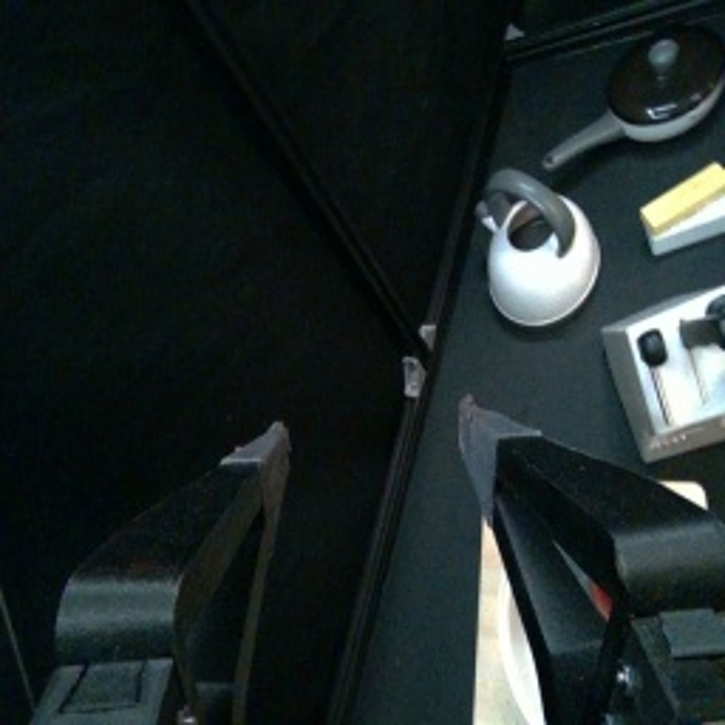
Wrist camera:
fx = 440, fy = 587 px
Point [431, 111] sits 53.9 cm from the camera.
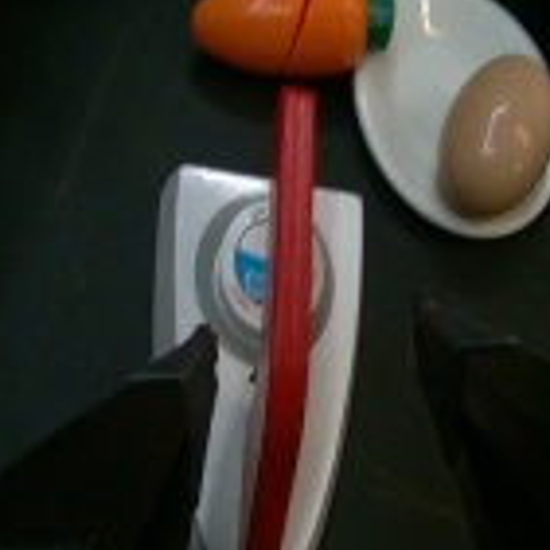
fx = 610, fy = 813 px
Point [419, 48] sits 27.9 cm from the camera.
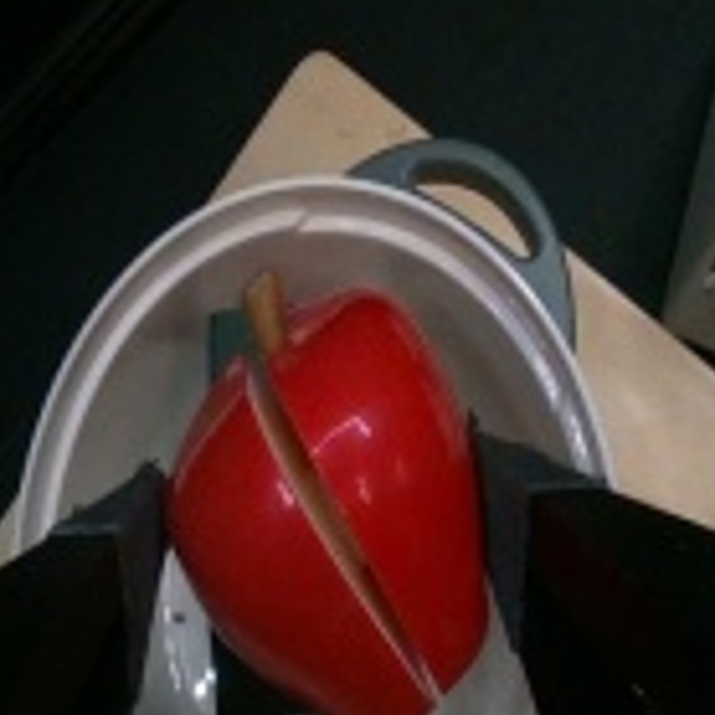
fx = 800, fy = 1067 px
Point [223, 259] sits 17.4 cm from the camera.
